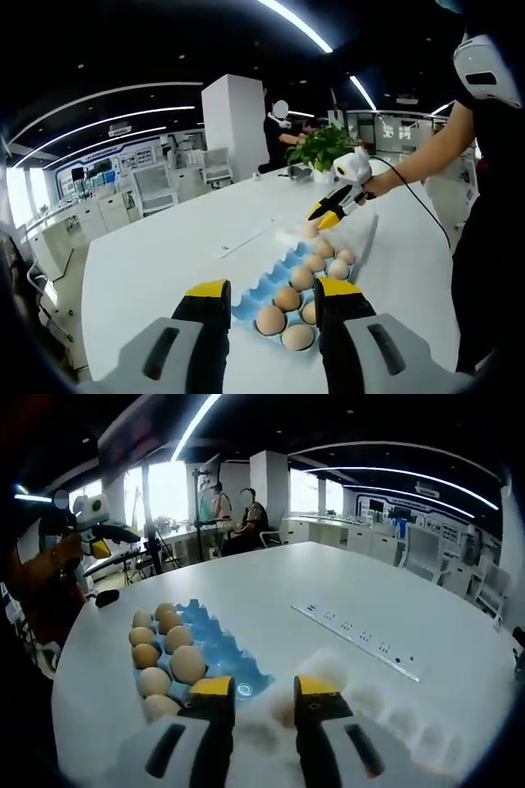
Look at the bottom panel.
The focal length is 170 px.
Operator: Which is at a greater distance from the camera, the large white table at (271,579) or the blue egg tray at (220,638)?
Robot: The large white table, I'd say.
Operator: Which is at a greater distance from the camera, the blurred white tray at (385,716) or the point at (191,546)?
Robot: The point at (191,546), I'd say.
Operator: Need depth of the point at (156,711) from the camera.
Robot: The camera is 10.6 centimetres from the point at (156,711).
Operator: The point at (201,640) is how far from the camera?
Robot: Maybe 22.8 centimetres.
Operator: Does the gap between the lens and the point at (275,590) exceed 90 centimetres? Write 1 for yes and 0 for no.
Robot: 0
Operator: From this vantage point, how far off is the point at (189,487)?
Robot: Depth: 333.4 centimetres.
